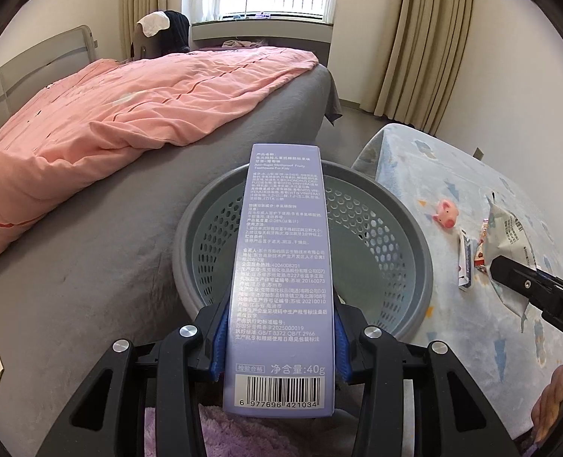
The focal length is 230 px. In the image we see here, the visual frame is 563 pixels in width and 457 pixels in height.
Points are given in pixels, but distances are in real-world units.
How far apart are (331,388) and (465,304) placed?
226mm

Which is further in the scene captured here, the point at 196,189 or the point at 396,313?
the point at 196,189

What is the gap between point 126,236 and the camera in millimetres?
190

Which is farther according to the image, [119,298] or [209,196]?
[209,196]

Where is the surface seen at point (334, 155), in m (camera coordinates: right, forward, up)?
(0.300, 1.240, 0.416)

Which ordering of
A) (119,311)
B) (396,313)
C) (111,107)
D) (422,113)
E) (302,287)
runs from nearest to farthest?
1. (302,287)
2. (119,311)
3. (396,313)
4. (111,107)
5. (422,113)

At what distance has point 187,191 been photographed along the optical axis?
24.6 cm

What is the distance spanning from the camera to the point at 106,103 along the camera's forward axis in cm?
28.5

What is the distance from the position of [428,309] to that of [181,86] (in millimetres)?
549

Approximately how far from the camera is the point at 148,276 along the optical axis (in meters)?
0.18

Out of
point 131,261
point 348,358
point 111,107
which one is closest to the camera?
point 348,358

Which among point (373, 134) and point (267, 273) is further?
point (373, 134)

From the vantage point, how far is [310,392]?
71mm

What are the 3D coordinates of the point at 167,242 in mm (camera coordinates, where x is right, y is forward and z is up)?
(-112, 208, -13)

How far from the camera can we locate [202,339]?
0.07 metres

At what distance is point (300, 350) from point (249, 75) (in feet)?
1.97

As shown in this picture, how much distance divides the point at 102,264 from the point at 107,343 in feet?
0.24

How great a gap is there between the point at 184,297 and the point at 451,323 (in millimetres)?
257

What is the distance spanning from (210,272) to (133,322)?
4.70 inches

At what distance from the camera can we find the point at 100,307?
14.3 centimetres

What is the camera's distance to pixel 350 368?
6.4cm

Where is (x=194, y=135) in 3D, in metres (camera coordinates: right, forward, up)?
(-0.119, 0.281, 0.127)

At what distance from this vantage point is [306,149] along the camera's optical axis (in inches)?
5.54
